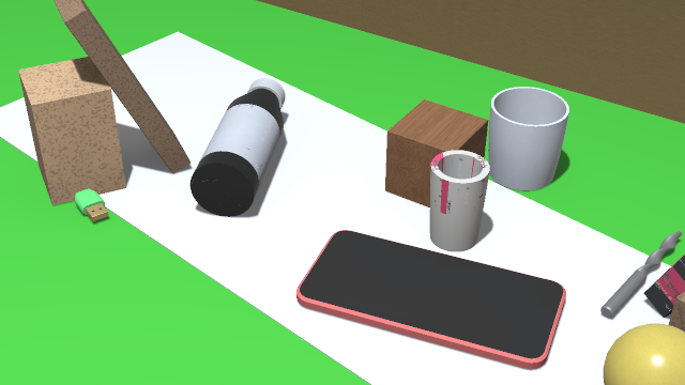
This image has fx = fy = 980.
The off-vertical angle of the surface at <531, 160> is 4°.
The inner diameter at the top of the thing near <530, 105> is 2 in.
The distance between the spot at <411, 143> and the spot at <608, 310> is 7 in.
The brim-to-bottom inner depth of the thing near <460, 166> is 2 in.
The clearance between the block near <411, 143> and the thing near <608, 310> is 5 in.
